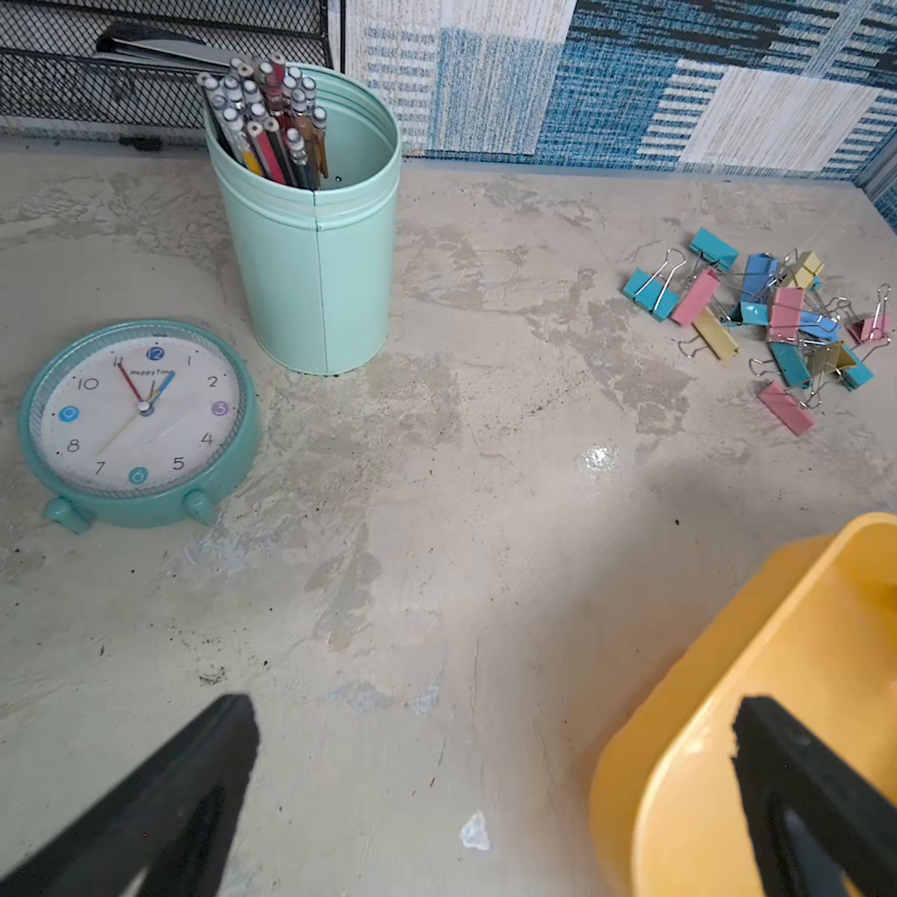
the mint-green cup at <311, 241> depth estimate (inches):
11.0
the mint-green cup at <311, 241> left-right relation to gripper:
left
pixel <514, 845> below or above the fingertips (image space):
below
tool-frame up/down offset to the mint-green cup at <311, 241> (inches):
2.0 up
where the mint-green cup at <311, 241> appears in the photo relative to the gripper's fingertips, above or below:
above
